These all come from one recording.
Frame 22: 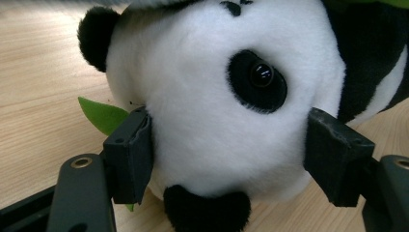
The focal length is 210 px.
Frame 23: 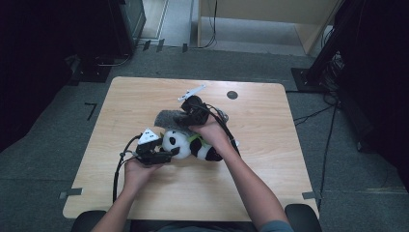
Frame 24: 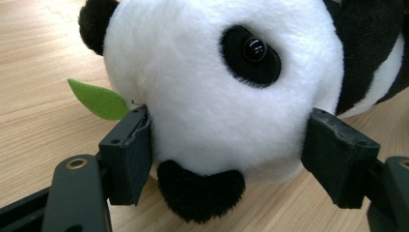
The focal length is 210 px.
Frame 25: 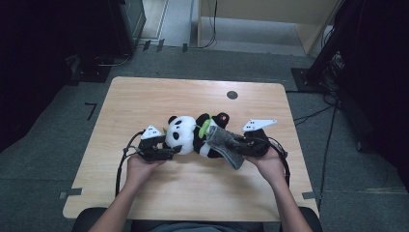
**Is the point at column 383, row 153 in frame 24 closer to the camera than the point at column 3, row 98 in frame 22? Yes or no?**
no

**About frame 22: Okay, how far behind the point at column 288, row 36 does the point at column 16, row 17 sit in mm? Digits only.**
122

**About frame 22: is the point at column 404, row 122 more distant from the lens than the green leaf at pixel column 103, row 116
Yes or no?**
yes

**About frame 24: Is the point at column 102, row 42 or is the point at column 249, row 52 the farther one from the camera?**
point at column 102, row 42

